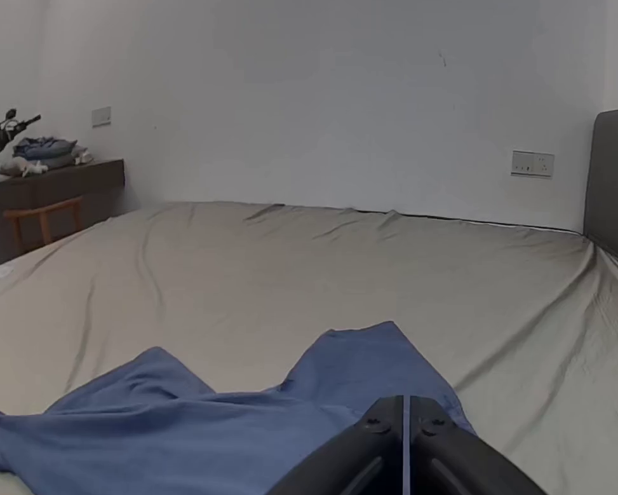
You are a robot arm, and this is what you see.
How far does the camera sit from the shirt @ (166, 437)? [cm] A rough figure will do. ~38 cm.
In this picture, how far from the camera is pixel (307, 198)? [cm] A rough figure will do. ~156 cm.
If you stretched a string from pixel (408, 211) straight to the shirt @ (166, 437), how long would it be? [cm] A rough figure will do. ~126 cm.
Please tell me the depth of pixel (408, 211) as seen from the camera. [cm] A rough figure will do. ~143 cm.
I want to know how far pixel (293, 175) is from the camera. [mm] ~1547 mm.
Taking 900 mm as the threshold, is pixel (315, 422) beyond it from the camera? Nope.
